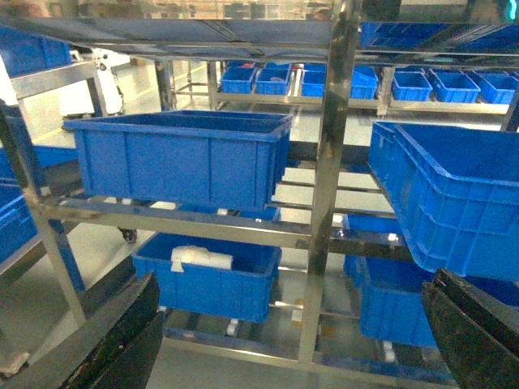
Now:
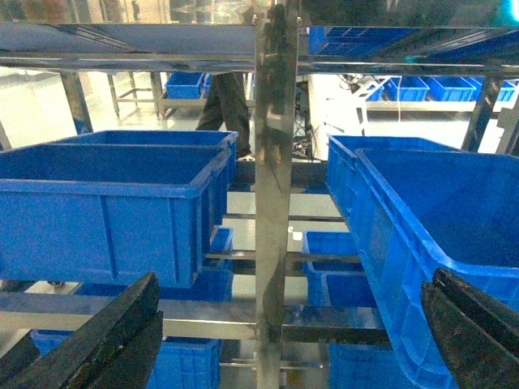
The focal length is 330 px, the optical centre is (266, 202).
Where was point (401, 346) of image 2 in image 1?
[416, 247]
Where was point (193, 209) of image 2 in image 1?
[270, 152]
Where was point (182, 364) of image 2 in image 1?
[243, 288]
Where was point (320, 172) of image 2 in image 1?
[363, 154]
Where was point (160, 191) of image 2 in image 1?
[250, 136]
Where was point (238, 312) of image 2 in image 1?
[298, 228]
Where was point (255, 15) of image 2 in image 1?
[333, 15]
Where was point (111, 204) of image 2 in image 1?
[214, 145]
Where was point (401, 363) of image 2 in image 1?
[414, 257]
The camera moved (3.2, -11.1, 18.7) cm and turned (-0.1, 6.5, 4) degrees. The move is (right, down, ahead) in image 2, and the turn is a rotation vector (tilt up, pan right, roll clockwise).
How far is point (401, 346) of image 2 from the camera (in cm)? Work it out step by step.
Same point in image 1: (416, 247)
Lens distortion: small
With the camera's turn undone = (416, 247) rotated by (0.1, -6.5, -4) degrees = (375, 236)
Disparity in y = 236 - 346 = -110 px
Pixels from centre = 236 - 202 = 34 px
Depth = (focal length * move down - pixels from centre * move ahead) / disparity = (330 * (-11.1) - 34 * 18.7) / (-110) = (-3663 - 635.8) / (-110) = -4298.8 / (-110) = 39.1 cm
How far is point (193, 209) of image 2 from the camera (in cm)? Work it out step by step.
Same point in image 1: (270, 152)
Lens distortion: small
With the camera's turn undone = (270, 152) rotated by (0.1, -6.5, -4) degrees = (229, 152)
Disparity in y = 152 - 209 = -57 px
Pixels from centre = 152 - 202 = -50 px
Depth = (focal length * move down - pixels from centre * move ahead) / disparity = (330 * (-11.1) - (-50) * 18.7) / (-57) = (-3663 - (-935)) / (-57) = -2728 / (-57) = 47.9 cm
